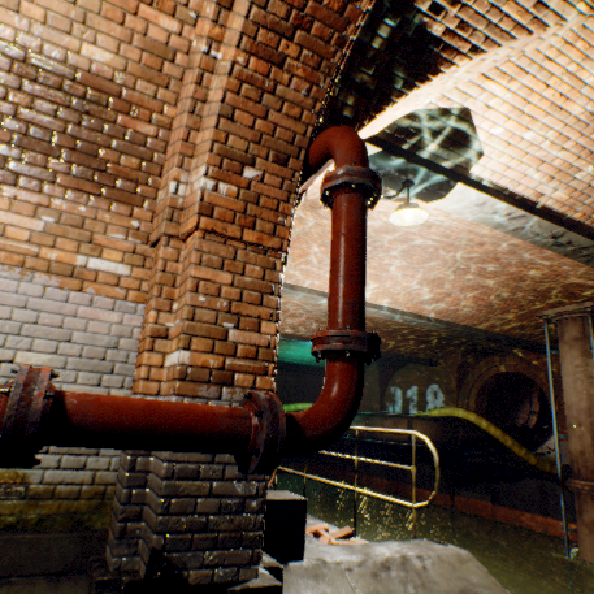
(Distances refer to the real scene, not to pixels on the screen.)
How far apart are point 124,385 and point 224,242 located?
1267 mm

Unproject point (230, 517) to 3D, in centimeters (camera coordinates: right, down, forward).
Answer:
(-40, 132, 242)

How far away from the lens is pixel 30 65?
2815 mm

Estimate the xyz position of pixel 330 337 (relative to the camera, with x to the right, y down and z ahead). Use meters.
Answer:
(0.18, 0.22, 2.24)

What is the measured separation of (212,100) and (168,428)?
223cm

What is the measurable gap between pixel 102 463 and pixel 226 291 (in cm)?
146

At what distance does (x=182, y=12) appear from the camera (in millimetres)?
3024

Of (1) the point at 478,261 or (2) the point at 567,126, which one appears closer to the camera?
(2) the point at 567,126

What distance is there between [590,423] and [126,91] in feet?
39.1

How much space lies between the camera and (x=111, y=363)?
9.55ft

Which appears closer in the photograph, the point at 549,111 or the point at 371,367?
the point at 549,111

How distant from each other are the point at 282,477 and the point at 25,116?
71.5 feet

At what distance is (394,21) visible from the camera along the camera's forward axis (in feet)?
11.5

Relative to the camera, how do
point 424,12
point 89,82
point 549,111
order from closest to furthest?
1. point 89,82
2. point 424,12
3. point 549,111

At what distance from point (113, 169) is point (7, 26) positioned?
1060mm

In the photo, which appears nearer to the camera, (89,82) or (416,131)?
(89,82)

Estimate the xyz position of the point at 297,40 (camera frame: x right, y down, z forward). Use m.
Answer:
(-0.01, -1.64, 2.74)

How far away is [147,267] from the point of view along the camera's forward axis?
3.17 meters

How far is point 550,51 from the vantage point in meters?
4.02

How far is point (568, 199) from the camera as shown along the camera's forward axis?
5.91 metres

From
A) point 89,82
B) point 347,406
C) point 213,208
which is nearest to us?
point 347,406

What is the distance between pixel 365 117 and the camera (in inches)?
154

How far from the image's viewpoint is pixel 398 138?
15.7 ft
